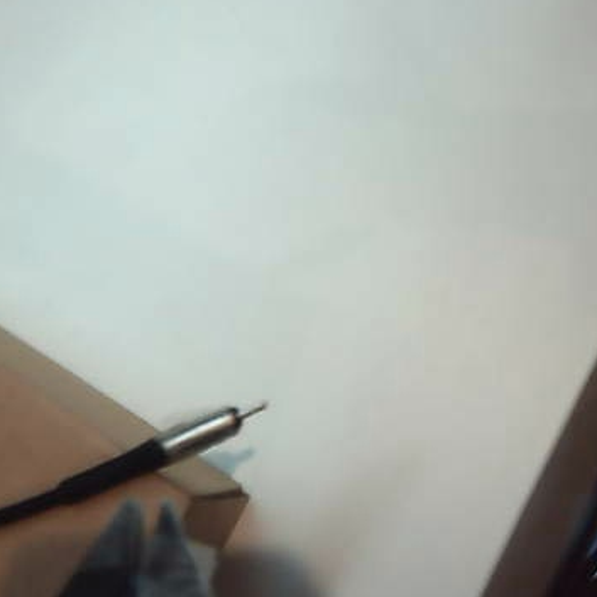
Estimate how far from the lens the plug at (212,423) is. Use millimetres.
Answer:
The camera is 172 millimeters from the plug at (212,423).
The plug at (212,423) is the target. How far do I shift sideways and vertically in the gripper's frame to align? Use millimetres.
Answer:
The in-plane displacement from the gripper axis to the plug at (212,423) amounts to 6 millimeters to the right and 43 millimeters down.
